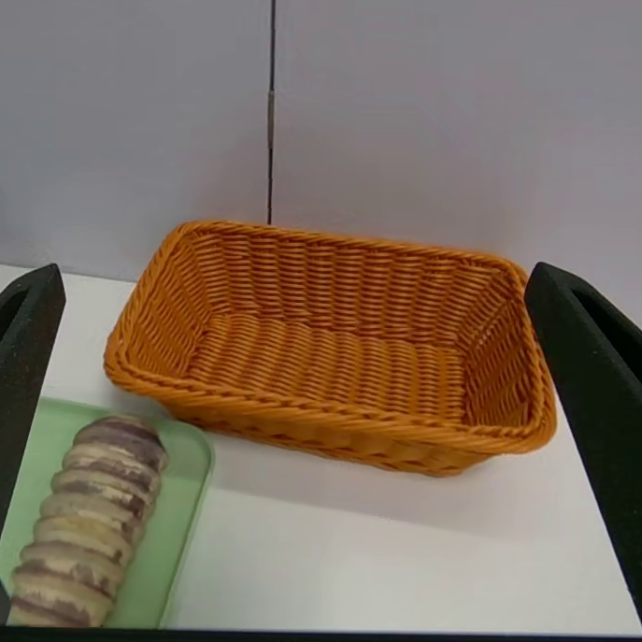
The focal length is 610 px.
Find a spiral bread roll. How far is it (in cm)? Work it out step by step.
Pixel: (100, 505)
Endpoints: (41, 506), (136, 547)
Size in the image = √((136 - 41)² + (547 - 506)²) = 103 px
True size ≈ 6.4 cm
Depth = focal length · true size / size in the image = 610 · 6.4 / 103 = 37.9 cm
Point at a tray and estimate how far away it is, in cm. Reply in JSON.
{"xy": [54, 437], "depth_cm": 46.3}
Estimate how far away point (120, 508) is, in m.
0.375
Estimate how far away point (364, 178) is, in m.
0.477
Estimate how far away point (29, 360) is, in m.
0.108
